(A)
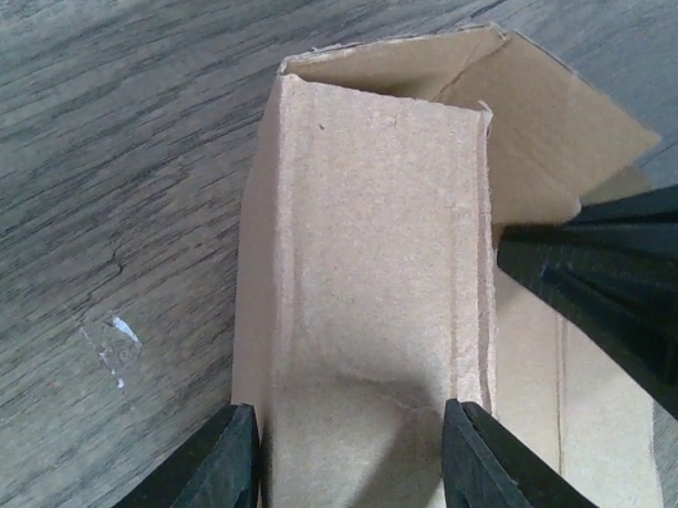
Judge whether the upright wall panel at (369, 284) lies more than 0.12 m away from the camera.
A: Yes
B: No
B

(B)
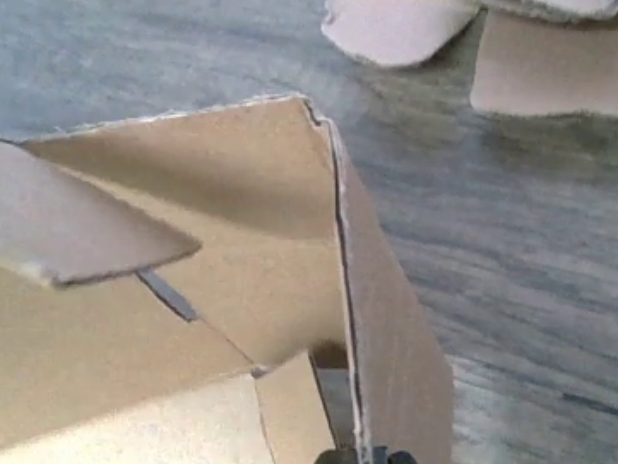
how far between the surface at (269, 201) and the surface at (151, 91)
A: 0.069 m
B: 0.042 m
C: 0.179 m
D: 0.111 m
C

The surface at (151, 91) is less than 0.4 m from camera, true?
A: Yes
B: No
A

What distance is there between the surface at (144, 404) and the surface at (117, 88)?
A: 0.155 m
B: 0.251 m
A

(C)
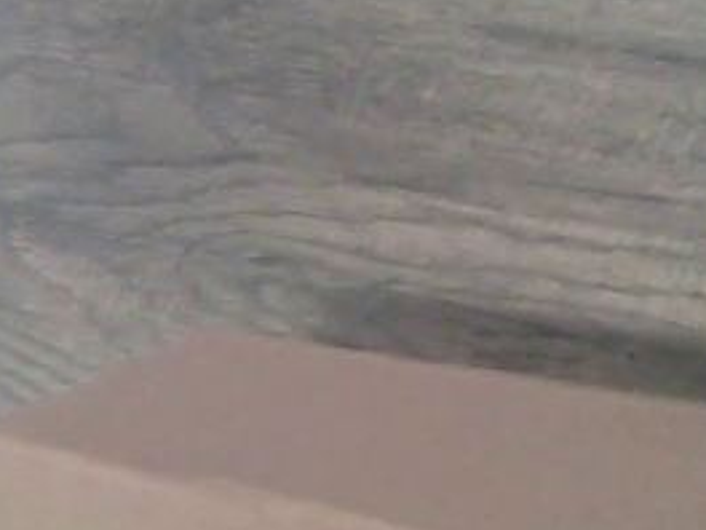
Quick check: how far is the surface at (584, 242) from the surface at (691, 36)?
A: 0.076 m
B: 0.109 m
A

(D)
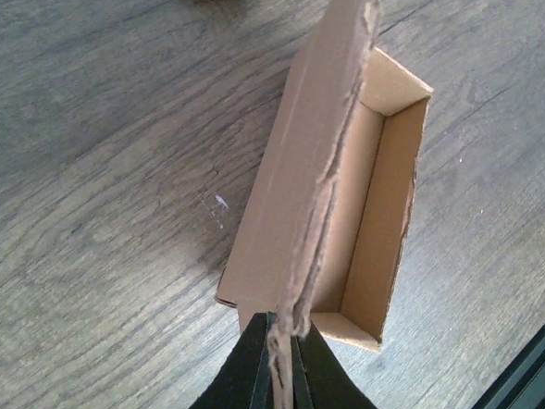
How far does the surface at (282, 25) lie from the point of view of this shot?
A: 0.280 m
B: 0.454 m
A

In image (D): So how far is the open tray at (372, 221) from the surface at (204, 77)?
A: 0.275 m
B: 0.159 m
B

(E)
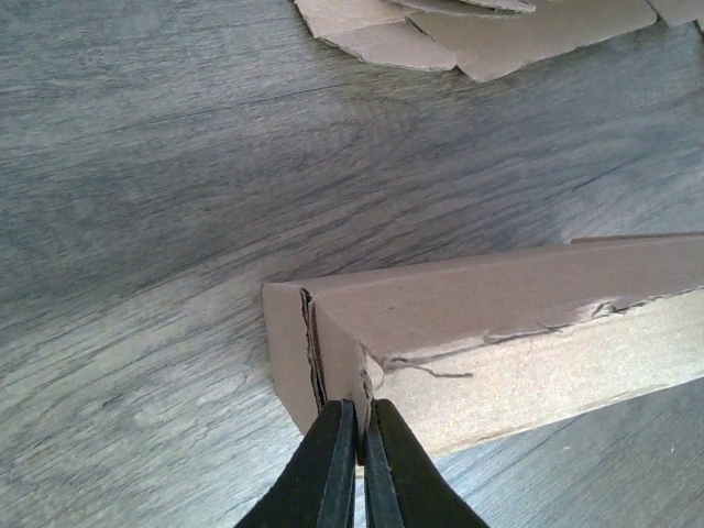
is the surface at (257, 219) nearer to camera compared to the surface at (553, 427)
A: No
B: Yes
B

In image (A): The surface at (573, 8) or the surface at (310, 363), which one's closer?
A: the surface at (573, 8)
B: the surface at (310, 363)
B

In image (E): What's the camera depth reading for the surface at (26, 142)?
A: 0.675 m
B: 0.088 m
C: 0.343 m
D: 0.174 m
D

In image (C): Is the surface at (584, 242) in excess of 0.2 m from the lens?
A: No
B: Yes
B

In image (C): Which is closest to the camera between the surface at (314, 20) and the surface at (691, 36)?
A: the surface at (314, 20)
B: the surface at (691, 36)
B

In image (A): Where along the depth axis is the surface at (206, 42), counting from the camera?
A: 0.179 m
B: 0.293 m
A

